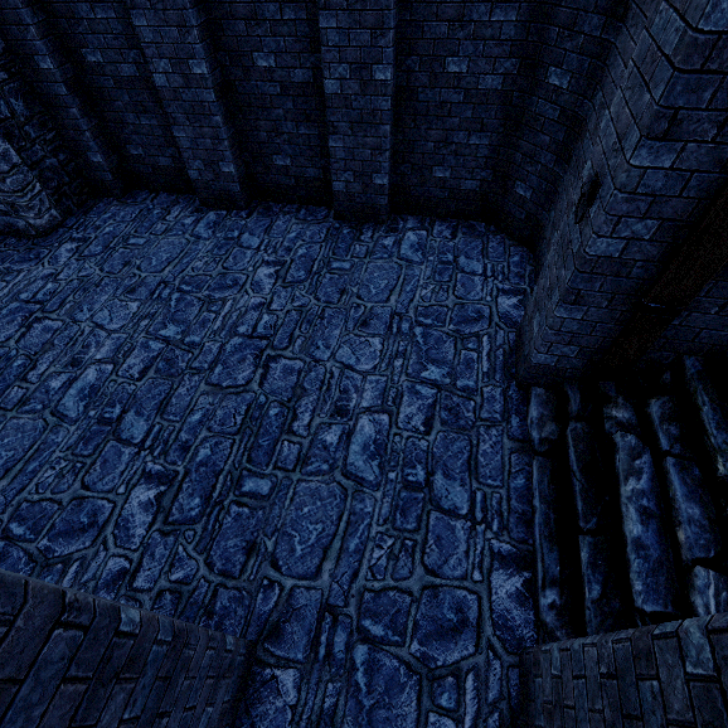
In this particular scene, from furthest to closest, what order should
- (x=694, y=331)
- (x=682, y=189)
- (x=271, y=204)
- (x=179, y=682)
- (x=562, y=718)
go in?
(x=271, y=204)
(x=694, y=331)
(x=682, y=189)
(x=562, y=718)
(x=179, y=682)

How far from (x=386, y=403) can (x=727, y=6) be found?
4.05 m

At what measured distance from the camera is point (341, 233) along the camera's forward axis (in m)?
7.21

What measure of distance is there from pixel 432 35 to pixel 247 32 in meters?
2.65

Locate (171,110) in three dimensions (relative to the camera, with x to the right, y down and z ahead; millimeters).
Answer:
(-3146, -4149, 6460)

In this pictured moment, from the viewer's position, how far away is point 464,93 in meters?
5.84

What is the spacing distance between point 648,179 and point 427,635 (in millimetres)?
4027

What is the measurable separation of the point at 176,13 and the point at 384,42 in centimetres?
290

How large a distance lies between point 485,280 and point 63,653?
627 centimetres

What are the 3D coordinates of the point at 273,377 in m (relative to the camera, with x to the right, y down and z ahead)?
(-1.20, 0.18, 5.30)

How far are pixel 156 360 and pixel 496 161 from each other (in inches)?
236

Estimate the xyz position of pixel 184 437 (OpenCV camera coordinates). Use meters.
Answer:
(-2.16, 0.89, 4.77)

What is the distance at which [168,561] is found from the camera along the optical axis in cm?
395

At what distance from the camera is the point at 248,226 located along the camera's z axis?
24.3 feet

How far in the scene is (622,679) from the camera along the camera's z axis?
6.63 feet

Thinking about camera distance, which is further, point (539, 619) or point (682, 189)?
point (539, 619)

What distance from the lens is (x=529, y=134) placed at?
5871mm

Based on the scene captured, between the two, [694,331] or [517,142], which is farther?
[517,142]

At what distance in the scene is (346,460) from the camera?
4.58m

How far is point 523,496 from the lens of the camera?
14.2 ft

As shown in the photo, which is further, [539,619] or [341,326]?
[341,326]

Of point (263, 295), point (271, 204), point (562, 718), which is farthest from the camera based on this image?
point (271, 204)

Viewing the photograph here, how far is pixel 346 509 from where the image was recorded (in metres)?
4.25
